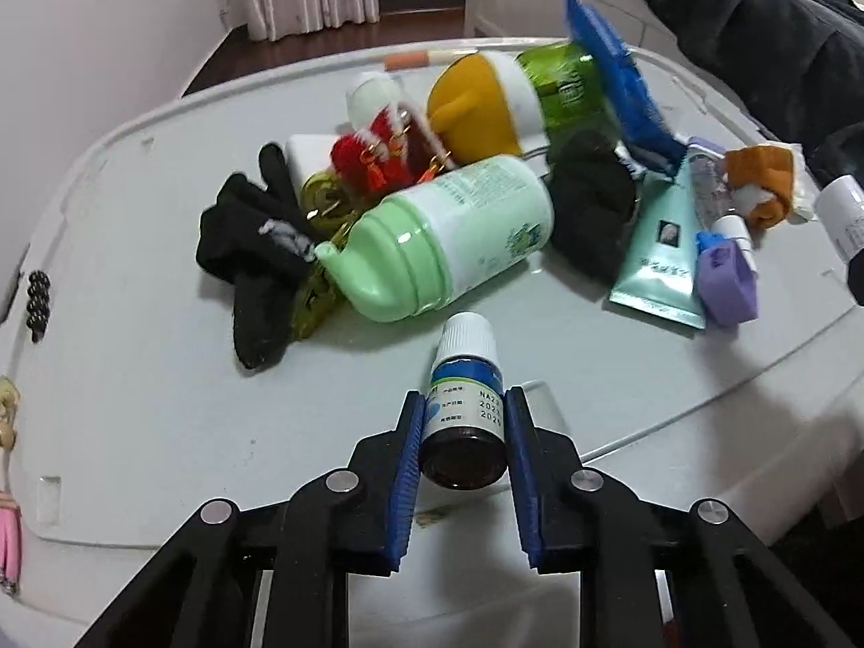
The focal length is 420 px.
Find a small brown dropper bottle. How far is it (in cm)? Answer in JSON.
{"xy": [466, 398], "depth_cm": 10.7}
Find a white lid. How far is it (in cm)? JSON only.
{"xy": [467, 339], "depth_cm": 13.4}
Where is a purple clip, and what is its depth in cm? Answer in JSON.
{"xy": [728, 276], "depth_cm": 15.4}
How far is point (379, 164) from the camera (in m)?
0.175
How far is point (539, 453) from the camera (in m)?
0.087
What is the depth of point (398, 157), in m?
0.172
